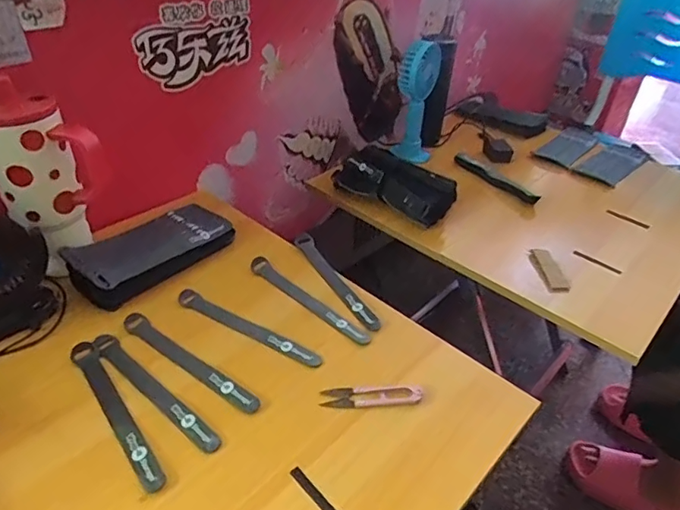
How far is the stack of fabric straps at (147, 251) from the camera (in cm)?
65.2
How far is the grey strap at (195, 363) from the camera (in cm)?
53.6
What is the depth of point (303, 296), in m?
0.613
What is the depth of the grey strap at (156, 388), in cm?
50.4
